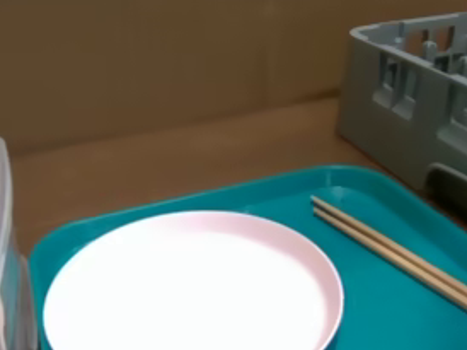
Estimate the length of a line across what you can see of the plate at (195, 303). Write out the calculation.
Physical span: about 18.1 cm
Opposite edges: (45, 313), (341, 313)
Apparent span = 341 - 45 = 296 px
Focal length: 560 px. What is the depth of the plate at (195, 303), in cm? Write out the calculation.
Depth = focal length * physical span / apparent span = 560 * 18.1 / 296 = 34.2 cm
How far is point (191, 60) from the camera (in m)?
0.60
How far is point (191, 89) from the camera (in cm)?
61.6
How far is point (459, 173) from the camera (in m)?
0.43
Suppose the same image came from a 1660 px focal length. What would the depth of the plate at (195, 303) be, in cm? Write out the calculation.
Depth = focal length * physical span / apparent span = 1660 * 18.1 / 296 = 101.5 cm
